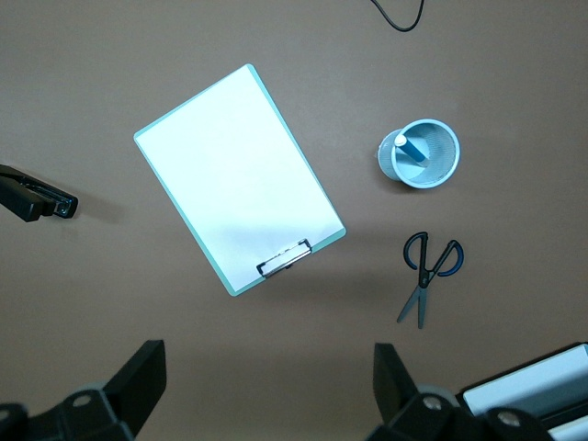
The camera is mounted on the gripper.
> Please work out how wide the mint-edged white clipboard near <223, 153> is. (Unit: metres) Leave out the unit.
0.219
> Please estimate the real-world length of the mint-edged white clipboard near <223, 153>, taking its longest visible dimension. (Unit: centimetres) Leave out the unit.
30.7
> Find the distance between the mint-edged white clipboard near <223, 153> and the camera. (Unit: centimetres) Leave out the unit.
56.6
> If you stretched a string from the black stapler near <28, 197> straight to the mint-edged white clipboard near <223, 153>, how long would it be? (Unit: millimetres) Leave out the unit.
284
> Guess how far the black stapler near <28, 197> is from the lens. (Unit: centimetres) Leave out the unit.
50.1
